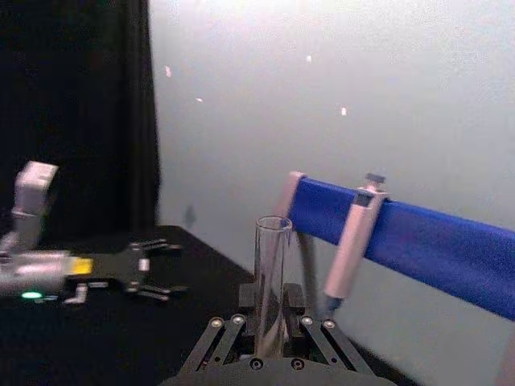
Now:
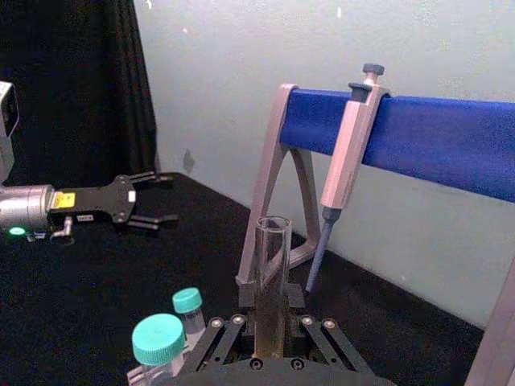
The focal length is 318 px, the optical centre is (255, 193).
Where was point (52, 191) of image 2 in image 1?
[70, 257]
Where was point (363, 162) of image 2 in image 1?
[365, 256]
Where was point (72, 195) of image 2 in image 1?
[89, 261]
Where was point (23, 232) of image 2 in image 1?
[38, 296]
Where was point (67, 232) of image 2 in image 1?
[80, 300]
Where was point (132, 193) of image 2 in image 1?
[144, 261]
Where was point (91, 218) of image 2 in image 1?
[103, 285]
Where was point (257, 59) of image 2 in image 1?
[266, 136]
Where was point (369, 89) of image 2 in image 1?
[372, 196]
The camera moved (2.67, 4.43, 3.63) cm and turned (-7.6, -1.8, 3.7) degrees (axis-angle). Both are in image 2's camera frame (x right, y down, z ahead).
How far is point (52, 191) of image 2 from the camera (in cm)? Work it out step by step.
Match in image 1: (70, 257)
Lens distortion: small
Without the rotation = (70, 257) rotated by (7.6, 1.8, -3.7) degrees = (90, 224)
Parallax in x = 90 - 52 = 38 px
Pixels from centre = 90 - 255 = -165 px
Depth = (focal length * move right - pixels from centre * move ahead) / parallax = (318 * 2.67 - (-165) * 3.63) / 38 = (849.06 - (-598.95)) / 38 = 1448.01 / 38 = 38.1 cm
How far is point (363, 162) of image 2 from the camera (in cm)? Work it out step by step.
Match in image 1: (365, 256)
Lens distortion: small
Without the rotation = (365, 256) rotated by (7.6, 1.8, -3.7) degrees = (377, 206)
Parallax in y = 206 - 162 = 44 px
Pixels from centre = 206 - 193 = 13 px
Depth = (focal length * move down - pixels from centre * move ahead) / parallax = (318 * 4.43 - 13 * 3.63) / 44 = (1408.74 - 47.19) / 44 = 1361.55 / 44 = 30.9 cm
